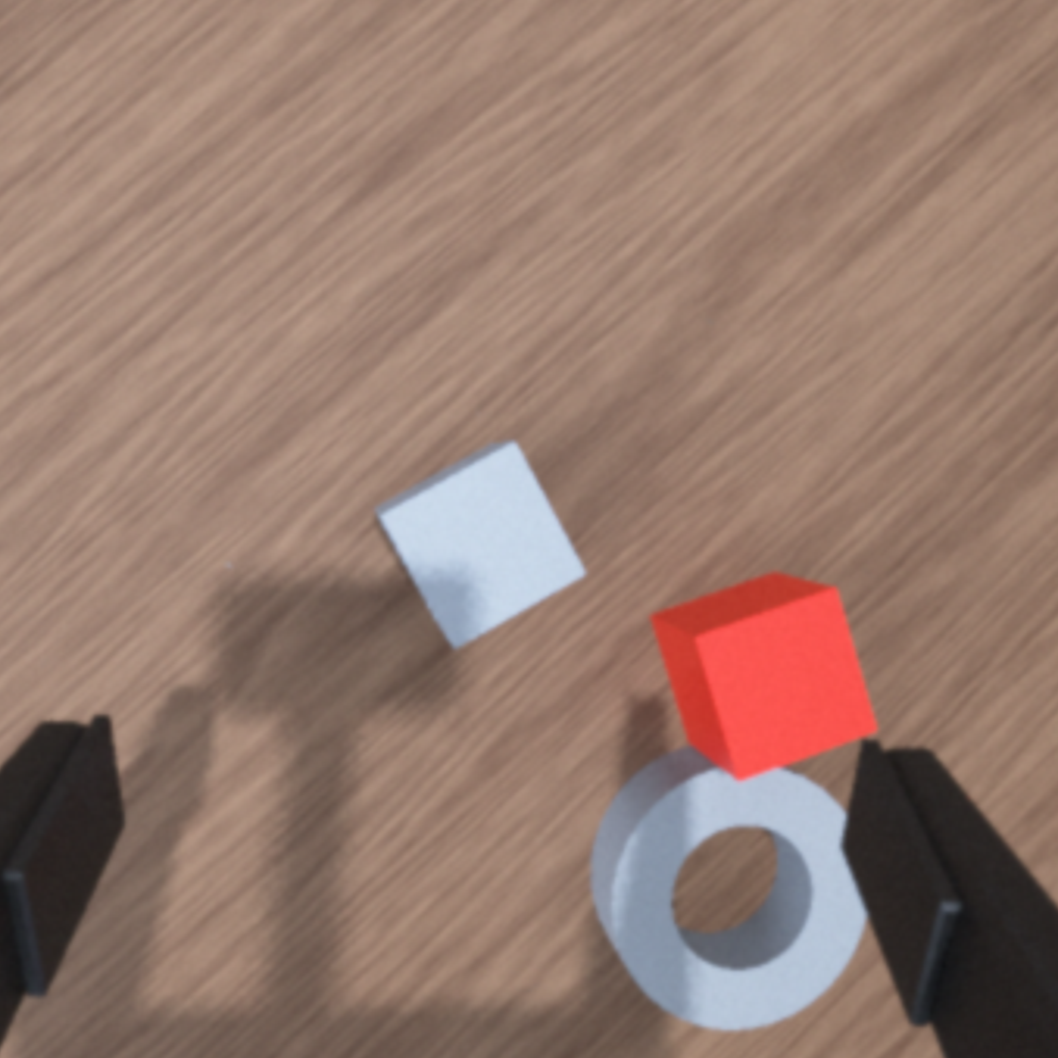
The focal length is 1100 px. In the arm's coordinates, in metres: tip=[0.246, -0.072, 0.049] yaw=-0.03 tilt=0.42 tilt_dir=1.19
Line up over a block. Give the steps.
Block: at (479, 541)
Spot straight below the gripper: (411, 633)
Gap right in the picture ~ 0.010 m
Gap up in the picture ~ 0.023 m
Picture right, in the arm's axes = (cos(yaw), sin(yaw)) = (cos(-0.03), sin(-0.03)) = (1.000, -0.030)
Picture up, in the arm's axes = (-sin(yaw), cos(yaw)) = (0.030, 1.000)
Move = gap right * picture right + gap up * picture up = 0.010 * (1.000, -0.030) + 0.023 * (0.030, 1.000) = (0.011, 0.023) m
Target = tip + move = (0.246, -0.072) + (0.011, 0.023) = (0.257, -0.049) m
Distance to move = sqrt(0.011**2 + 0.023**2) = 0.025 m
Lined up before moving (within 0.02 m)? 0.025 >= 0.02, so no
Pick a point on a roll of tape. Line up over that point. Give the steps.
Roll of tape: at (753, 950)
Spot straight below the gripper: (411, 633)
Gap right in the picture ~ 0.078 m
Gap up in the picture ~ -0.069 m
Picture right, in the arm's axes = (cos(yaw), sin(yaw)) = (cos(-0.03), sin(-0.03)) = (1.000, -0.030)
Picture up, in the arm's axes = (-sin(yaw), cos(yaw)) = (0.030, 1.000)
Move = gap right * picture right + gap up * picture up = 0.078 * (1.000, -0.030) + (-0.069) * (0.030, 1.000) = (0.076, -0.071) m
Target = tip + move = (0.246, -0.072) + (0.076, -0.071) = (0.322, -0.143) m
Distance to move = sqrt(0.076**2 + (-0.071)**2) = 0.104 m
Lined up before moving (within 0.02 m)? 0.104 >= 0.02, so no
